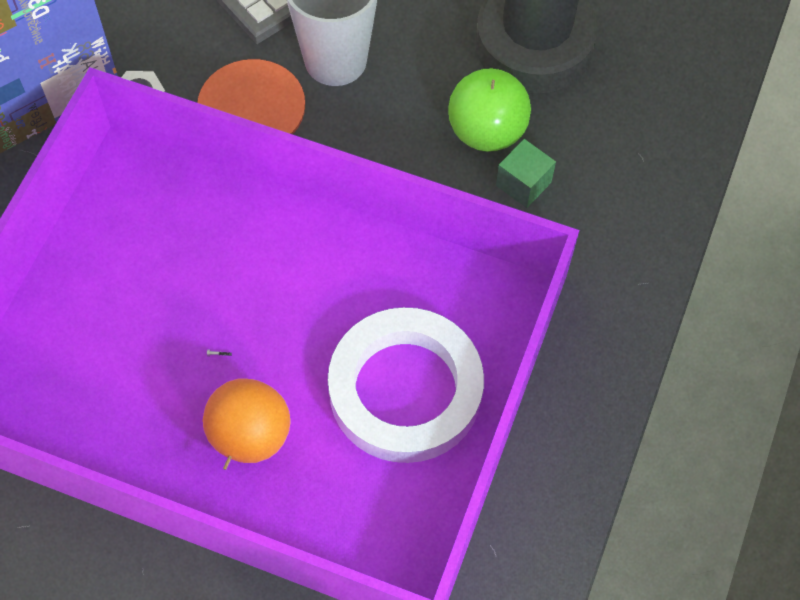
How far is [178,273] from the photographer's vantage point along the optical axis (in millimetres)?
1027

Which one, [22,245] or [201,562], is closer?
[201,562]

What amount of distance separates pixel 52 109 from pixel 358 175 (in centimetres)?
26.7

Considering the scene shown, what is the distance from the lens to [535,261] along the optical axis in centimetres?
101.8

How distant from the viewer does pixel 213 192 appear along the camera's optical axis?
3.474 ft

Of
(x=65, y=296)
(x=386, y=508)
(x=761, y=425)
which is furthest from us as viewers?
(x=761, y=425)

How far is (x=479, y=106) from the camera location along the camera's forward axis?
1033 millimetres

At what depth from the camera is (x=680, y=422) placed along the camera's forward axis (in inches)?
69.04

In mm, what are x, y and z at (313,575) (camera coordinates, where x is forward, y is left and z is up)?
(884, 58, -185)

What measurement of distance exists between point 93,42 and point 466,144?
12.20 inches

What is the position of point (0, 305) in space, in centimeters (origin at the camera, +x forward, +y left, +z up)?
(99.8, 30.4, -0.4)

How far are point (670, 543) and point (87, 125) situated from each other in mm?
984

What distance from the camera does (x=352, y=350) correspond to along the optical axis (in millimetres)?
974

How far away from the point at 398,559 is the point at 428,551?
0.02 metres

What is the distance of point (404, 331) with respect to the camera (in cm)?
98.3

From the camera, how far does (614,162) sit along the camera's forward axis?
1.08 meters

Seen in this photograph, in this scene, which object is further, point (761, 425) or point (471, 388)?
point (761, 425)
